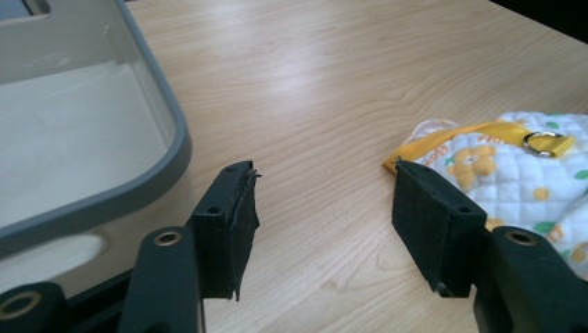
What's nearer the camera in this picture, the surface at (64, 169) or the surface at (233, 301)? The surface at (233, 301).
What's nearer the camera in this picture, the surface at (411, 280) or the surface at (272, 106)? The surface at (411, 280).
What's nearer the camera in this picture, the surface at (160, 82) or the surface at (126, 167)? The surface at (160, 82).
Based on this photo, what's the distance between the surface at (64, 169) and the surface at (466, 192) (mm)? Just about 291 mm.
Tell me how far into the scene the surface at (466, 192) sits, measured from the camera. Give it in mm. Its depth is about 182 mm.
